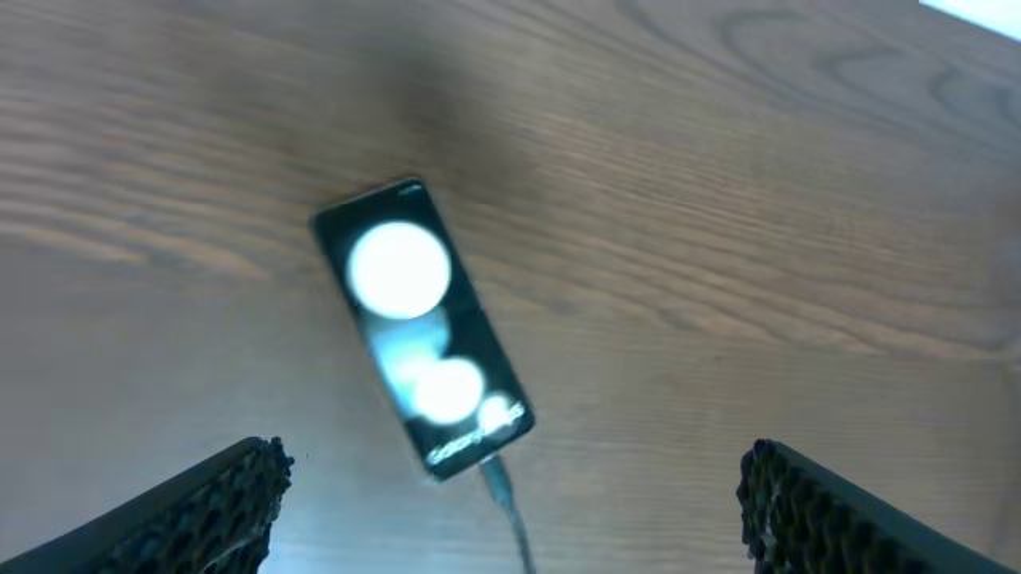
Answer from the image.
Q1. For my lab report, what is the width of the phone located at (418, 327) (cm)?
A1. 6.6 cm

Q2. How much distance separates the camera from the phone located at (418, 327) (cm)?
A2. 29.1 cm

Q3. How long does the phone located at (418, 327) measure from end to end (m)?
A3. 0.163 m

